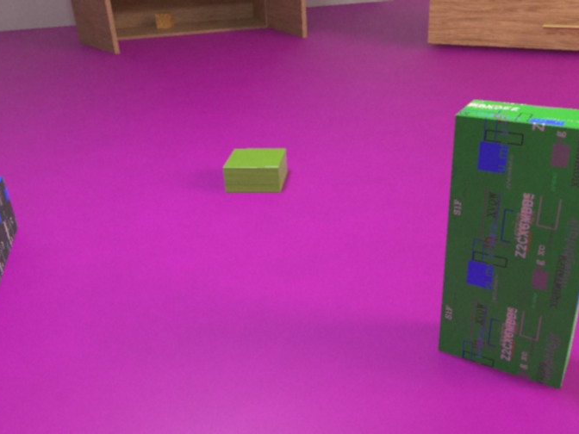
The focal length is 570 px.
depth excess of the spot at pixel [488, 330] over the spot at pixel [567, 245] = 6cm.
the spot at pixel [521, 244] depth estimate = 37cm.
nearest to cam (the spot at pixel [156, 83]|the spot at pixel [556, 380]) = The spot at pixel [556, 380].
the box at [521, 233] distance to camera = 36cm.
lens-to-spot at pixel [473, 155] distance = 36cm.
the spot at pixel [565, 225] depth from viewpoint = 34cm.
straight-line distance the box at [521, 233] to the spot at pixel [567, 245] = 3cm.
